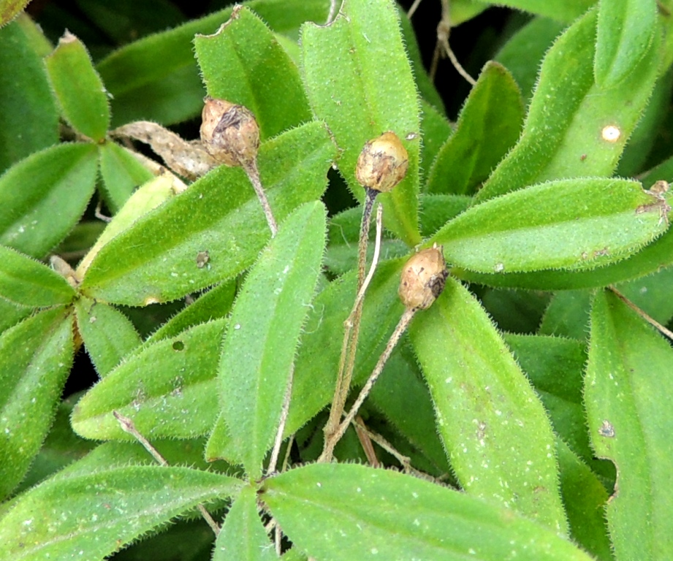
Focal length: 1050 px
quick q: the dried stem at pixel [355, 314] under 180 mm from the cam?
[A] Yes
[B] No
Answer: A
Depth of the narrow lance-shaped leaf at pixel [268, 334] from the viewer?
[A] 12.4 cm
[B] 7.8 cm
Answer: B
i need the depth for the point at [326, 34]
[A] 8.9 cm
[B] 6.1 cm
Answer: A
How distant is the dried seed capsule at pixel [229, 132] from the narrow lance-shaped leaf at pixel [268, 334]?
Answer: 1.8 cm
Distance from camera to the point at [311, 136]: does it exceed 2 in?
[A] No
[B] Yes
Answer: B
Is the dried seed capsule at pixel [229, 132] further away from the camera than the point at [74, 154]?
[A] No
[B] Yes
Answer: A
